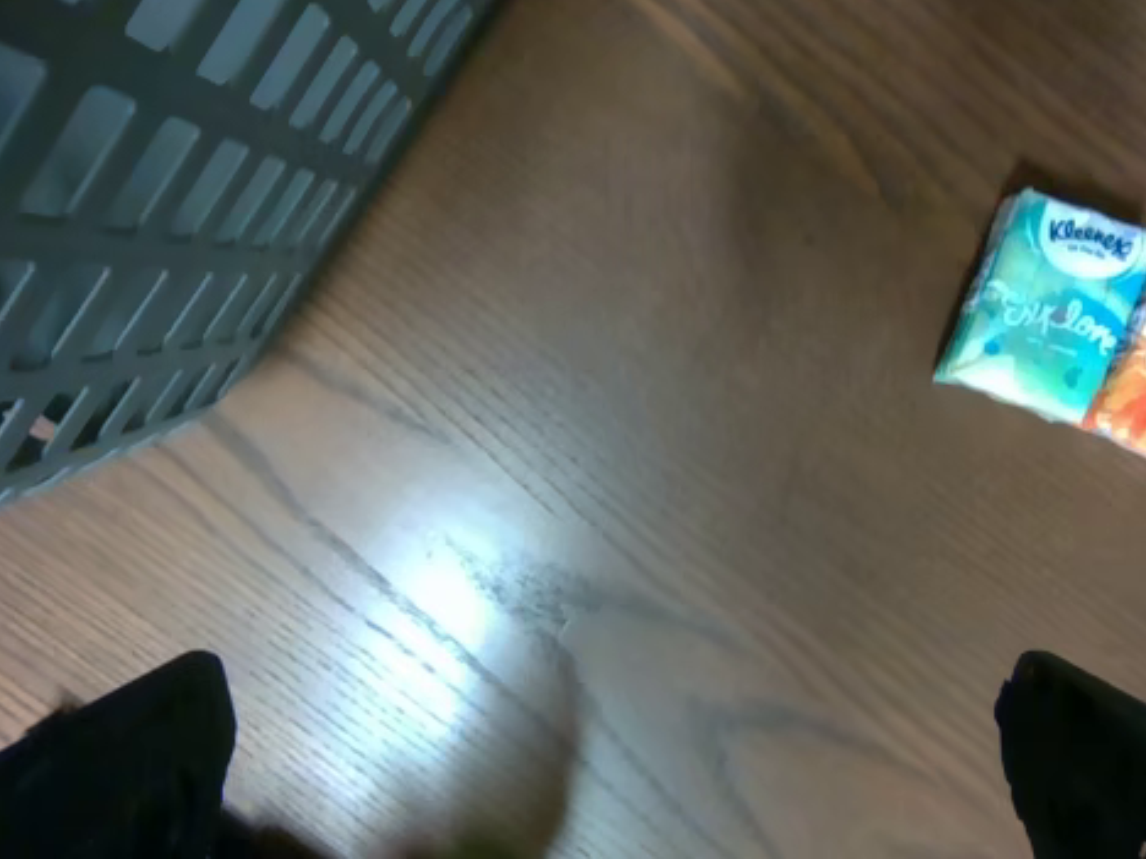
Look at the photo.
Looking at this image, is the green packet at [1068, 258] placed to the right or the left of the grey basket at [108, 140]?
Right.
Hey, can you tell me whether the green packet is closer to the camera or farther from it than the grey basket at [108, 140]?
Farther.
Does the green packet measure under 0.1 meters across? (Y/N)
Y.
